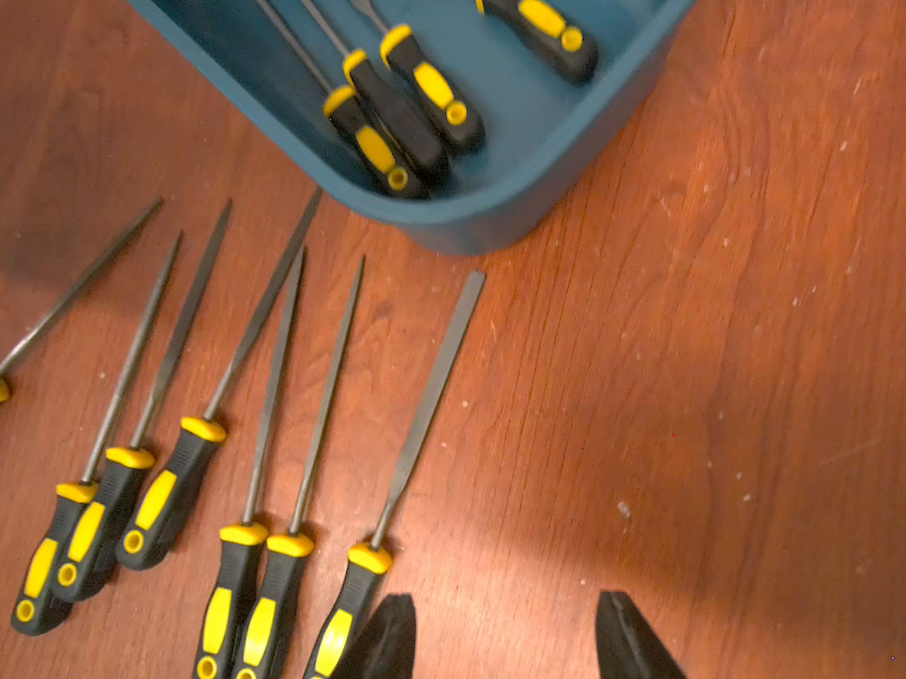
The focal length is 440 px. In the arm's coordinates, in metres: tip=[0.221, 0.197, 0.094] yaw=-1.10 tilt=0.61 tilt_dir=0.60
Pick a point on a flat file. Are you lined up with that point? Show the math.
Flat file: at (435, 391)
Where the gripper would land if it went straight down: (537, 537)
Offset right in the picture ≈ -0.044 m
Offset up in the picture ≈ 0.056 m
Picture right, in the arm's axes = (cos(yaw), sin(yaw)) = (cos(-1.10), sin(-1.10)) = (0.454, -0.891)
Picture up, in the arm's axes = (-sin(yaw), cos(yaw)) = (0.891, 0.454)
Move = offset right · picture right + offset up · picture up = -0.044 · (0.454, -0.891) + 0.056 · (0.891, 0.454) = (0.030, 0.065) m
Target = tip + move = (0.221, 0.197) + (0.030, 0.065) = (0.251, 0.262) m
Distance to move = √(0.030² + 0.065²) = 0.072 m
Lined up (within 0.02 m)? 0.072 ≥ 0.02, so no
